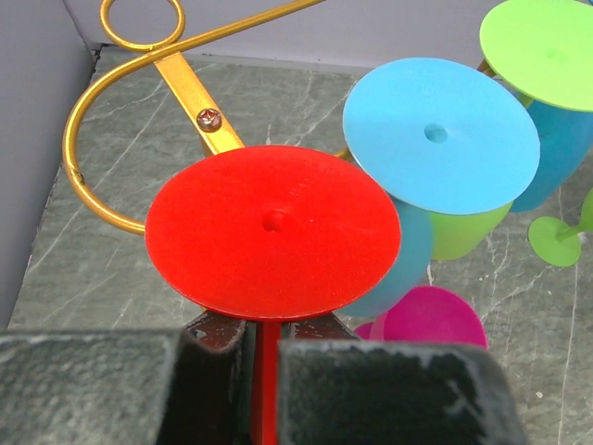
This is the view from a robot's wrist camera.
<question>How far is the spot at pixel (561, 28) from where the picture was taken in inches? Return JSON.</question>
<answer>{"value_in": 6.6}</answer>
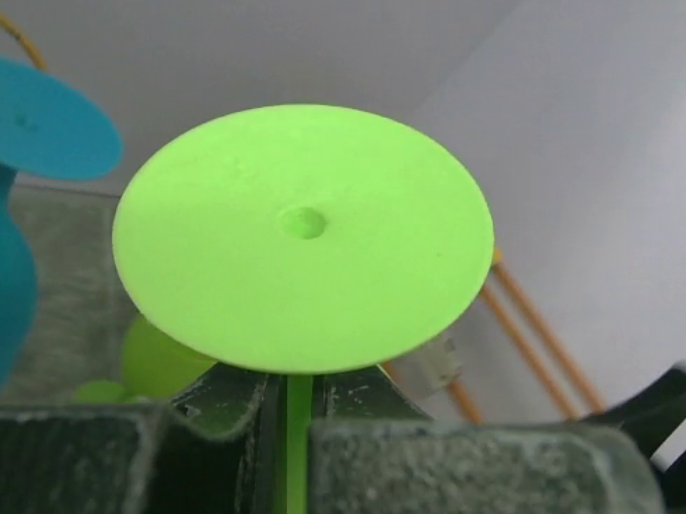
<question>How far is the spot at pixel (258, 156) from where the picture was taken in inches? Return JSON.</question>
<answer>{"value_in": 4.7}</answer>
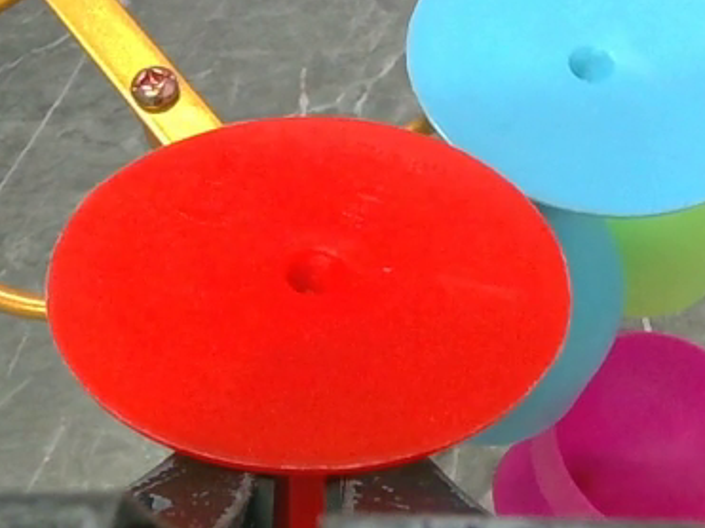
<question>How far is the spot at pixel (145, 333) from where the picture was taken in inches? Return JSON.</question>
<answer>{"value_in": 3.9}</answer>
